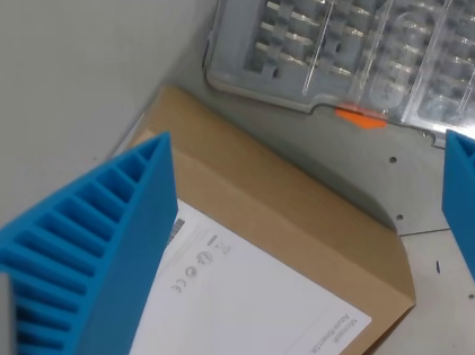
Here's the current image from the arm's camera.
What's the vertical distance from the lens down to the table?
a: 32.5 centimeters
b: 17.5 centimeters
a: 32.5 centimeters
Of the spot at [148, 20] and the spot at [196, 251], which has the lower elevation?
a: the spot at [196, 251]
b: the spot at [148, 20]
b: the spot at [148, 20]
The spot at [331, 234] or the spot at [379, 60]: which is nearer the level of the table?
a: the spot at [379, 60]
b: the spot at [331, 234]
a: the spot at [379, 60]
